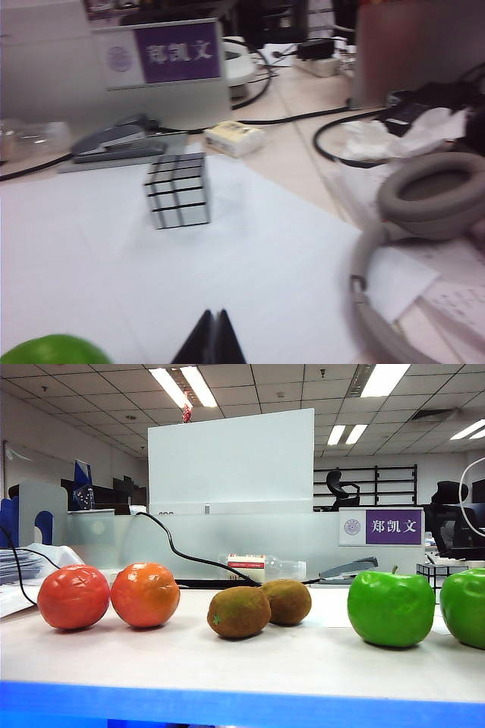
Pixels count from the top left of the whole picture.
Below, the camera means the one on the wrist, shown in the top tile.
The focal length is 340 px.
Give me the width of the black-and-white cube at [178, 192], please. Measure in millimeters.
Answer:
61 mm.
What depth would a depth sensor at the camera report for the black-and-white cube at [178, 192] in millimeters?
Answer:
344 mm.
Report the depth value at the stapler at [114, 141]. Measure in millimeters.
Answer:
507 mm.
